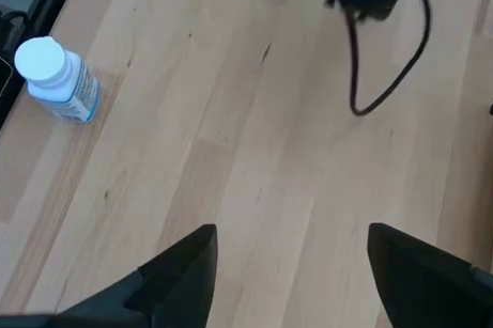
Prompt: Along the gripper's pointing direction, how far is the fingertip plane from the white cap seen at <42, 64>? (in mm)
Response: The axial distance from the jaws to the white cap seen at <42, 64> is 210mm.

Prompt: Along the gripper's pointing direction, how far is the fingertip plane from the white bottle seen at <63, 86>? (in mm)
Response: The axial distance from the jaws to the white bottle seen at <63, 86> is 220mm.

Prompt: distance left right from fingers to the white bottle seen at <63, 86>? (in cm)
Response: To line the gripper up with the white bottle seen at <63, 86>, it needs to move 18.7cm to the left.

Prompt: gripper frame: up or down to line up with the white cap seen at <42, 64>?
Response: To aim directly at the white cap seen at <42, 64>, the end effector must shift, in its own frame, up.

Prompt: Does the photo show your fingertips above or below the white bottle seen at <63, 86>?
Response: In the photo, the fingertips are below the white bottle seen at <63, 86>.

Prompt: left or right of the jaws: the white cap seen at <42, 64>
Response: To line up with the white cap seen at <42, 64>, the gripper must shift left.

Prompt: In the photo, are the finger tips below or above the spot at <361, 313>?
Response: The finger tips appear above the spot at <361, 313> in the photo.

